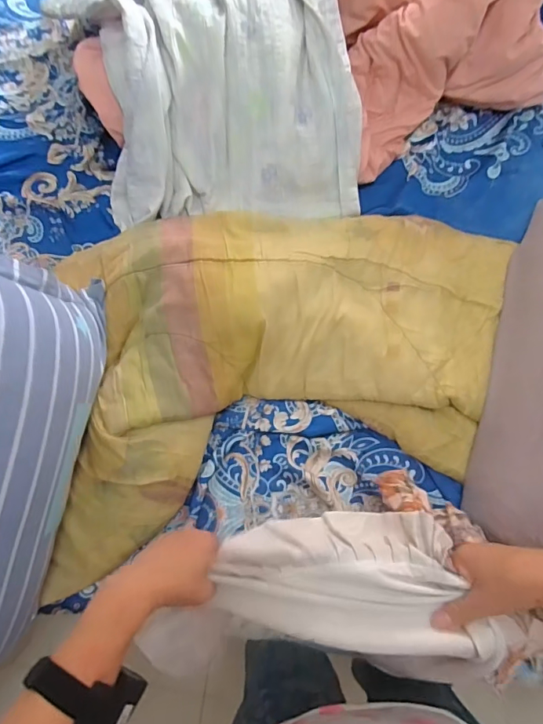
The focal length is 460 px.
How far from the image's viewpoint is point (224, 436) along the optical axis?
854 mm

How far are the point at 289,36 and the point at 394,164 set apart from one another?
30.7 cm

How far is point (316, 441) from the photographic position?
85.6 centimetres

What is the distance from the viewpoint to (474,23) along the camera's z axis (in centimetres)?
86.5

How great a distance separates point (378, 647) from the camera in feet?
1.387

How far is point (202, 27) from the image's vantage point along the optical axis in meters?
0.854

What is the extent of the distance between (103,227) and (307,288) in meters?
0.448

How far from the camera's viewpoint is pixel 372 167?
94.8 centimetres

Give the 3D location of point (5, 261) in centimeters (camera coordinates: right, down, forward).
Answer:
(-37.7, -14.0, 64.8)

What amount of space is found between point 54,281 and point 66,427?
23.4 cm

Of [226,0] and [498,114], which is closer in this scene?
[226,0]

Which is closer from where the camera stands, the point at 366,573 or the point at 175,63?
the point at 366,573

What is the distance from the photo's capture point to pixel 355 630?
1.452 feet

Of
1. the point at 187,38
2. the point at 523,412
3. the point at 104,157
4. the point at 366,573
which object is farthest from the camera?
the point at 104,157

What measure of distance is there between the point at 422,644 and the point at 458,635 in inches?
1.32

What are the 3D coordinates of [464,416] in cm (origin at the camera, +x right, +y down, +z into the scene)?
(34.4, 10.1, 82.9)

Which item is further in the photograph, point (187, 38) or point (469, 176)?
point (469, 176)

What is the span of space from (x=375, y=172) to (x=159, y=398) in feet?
2.035

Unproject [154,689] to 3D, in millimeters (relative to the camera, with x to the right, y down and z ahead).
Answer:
(-316, 888, 1178)

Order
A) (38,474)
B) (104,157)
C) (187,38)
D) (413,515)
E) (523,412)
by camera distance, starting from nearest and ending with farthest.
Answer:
(413,515) → (38,474) → (523,412) → (187,38) → (104,157)

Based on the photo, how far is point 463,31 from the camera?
0.872 metres

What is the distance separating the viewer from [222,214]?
882 mm

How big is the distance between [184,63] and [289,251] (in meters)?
0.390
